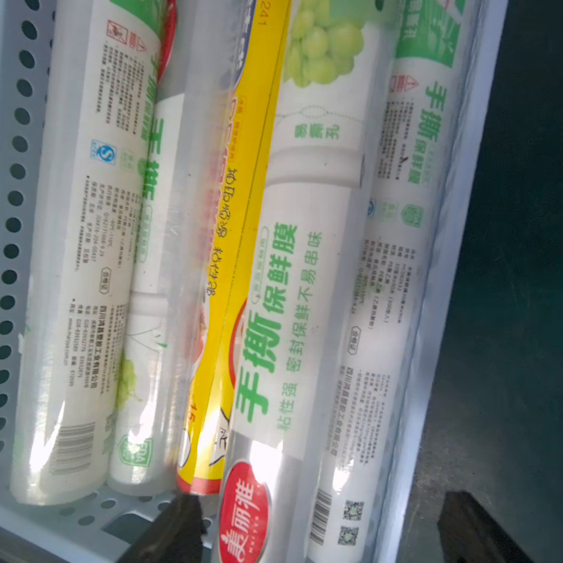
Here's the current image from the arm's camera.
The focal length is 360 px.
What's the approach-axis offset to the red logo @ (245, 519) from the fingertips in meters? Format: JSON
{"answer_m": 0.044}
Tell me whether the red logo @ (245, 519) is left or right of the end effector. Format: JSON
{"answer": "left"}
